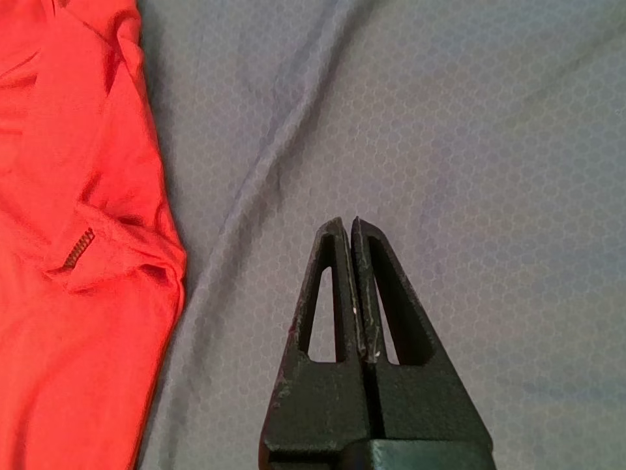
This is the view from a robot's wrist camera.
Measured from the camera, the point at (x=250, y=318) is 26.6 centimetres away.
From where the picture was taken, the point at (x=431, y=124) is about 25.0 centimetres away.
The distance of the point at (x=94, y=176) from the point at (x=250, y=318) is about 14.4 centimetres.
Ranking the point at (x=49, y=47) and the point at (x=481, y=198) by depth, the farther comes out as the point at (x=49, y=47).
